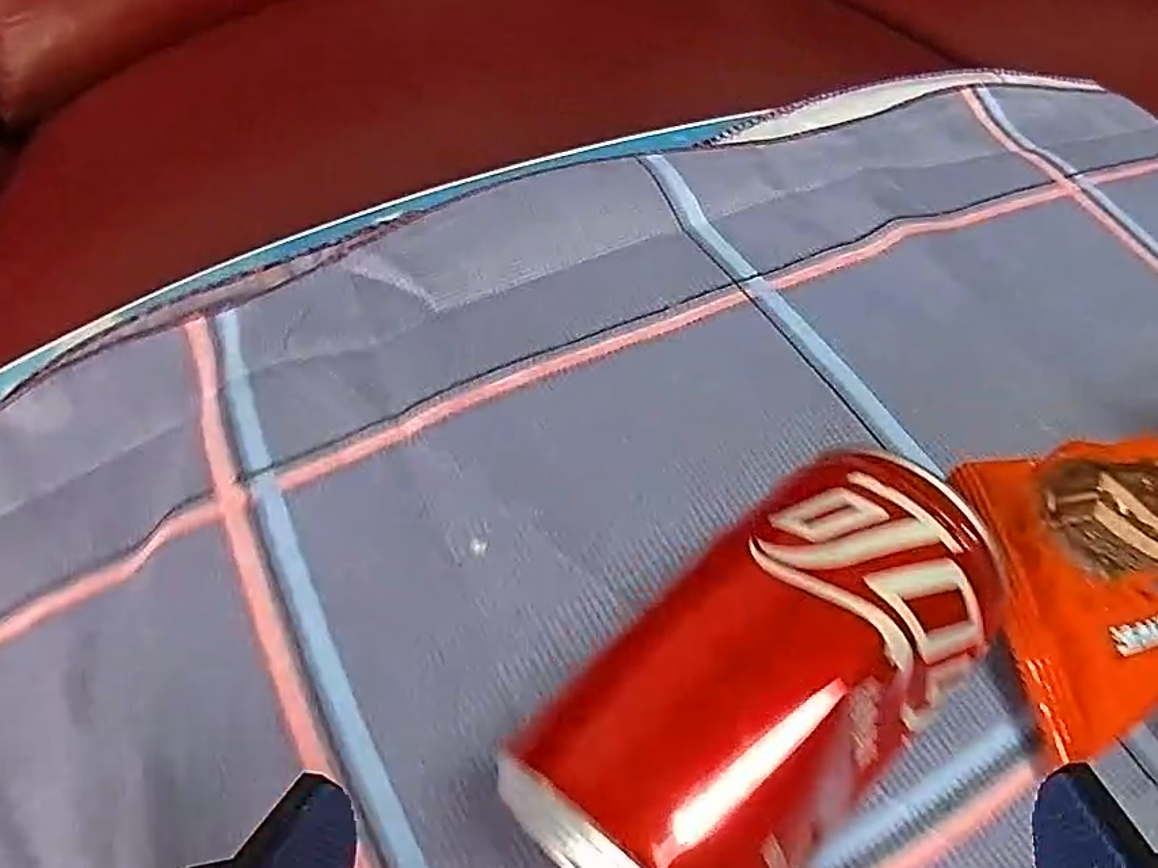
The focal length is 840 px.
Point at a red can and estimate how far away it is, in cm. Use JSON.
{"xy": [694, 764], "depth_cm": 12.5}
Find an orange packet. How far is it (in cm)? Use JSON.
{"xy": [1147, 574], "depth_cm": 18.4}
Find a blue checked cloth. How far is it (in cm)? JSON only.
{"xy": [334, 501], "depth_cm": 20.9}
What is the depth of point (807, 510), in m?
0.15
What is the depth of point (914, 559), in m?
0.14
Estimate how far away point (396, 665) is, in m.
0.19
